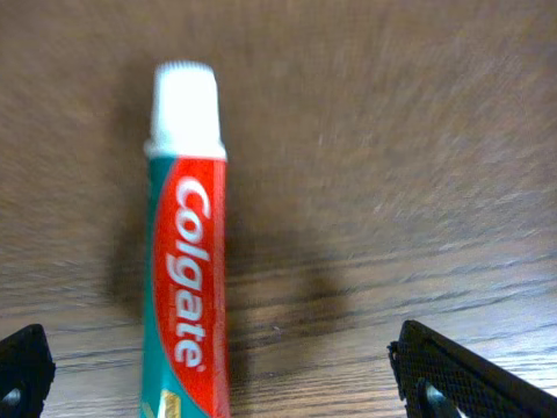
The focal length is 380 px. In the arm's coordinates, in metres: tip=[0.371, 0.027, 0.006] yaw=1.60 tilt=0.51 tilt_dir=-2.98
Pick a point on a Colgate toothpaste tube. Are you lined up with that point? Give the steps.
Colgate toothpaste tube: at (185, 347)
Where the gripper would land: (222, 342)
Gap right in the image ≈ -0.009 m
Gap up in the image ≈ -0.001 m
Image right, in the arm's axes = (cos(yaw), sin(yaw)) = (cos(1.60), sin(1.60)) = (-0.029, 1.000)
Image up, in the arm's axes = (-sin(yaw), cos(yaw)) = (-1.000, -0.029)
Move = gap right × image right + gap up × image up = -0.009 × (-0.029, 1.000) + (-0.001) × (-1.000, -0.029) = (0.001, -0.009) m
Goal = tip + move = (0.371, 0.027) + (0.001, -0.009) = (0.372, 0.018) m
Distance to move = √(0.001² + (-0.009)²) = 0.009 m
Lined up (within 0.02 m)? 0.009 < 0.02, so yes
